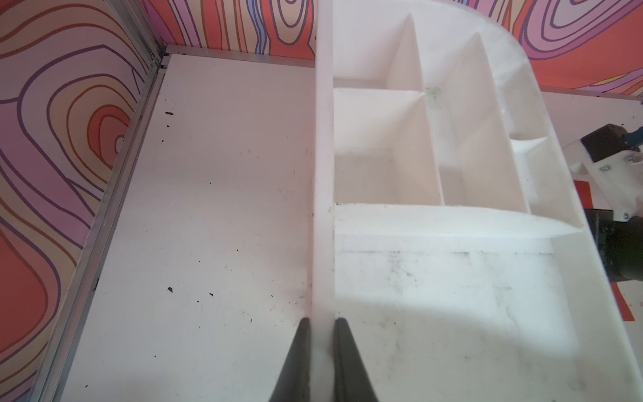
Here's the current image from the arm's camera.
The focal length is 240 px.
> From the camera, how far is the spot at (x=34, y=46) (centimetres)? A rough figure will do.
Its depth is about 29cm.
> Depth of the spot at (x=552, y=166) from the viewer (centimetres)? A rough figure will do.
Its depth is about 16cm.
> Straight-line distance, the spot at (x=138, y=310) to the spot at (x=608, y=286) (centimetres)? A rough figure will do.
Roughly 45cm.
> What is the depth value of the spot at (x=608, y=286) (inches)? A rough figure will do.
The spot at (x=608, y=286) sits about 6in away.
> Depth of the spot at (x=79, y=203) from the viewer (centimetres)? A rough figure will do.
Approximately 36cm.
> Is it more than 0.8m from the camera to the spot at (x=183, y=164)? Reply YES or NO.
NO.
